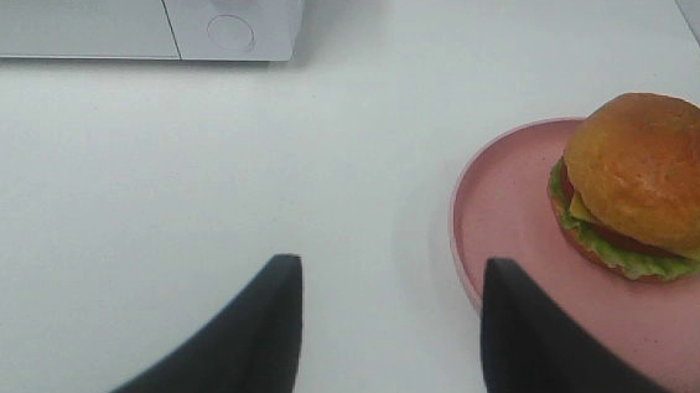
L/R of the pink plate at [509, 210] w.r.t. gripper	right
camera range to the pink plate at [509, 210]	16.7 inches
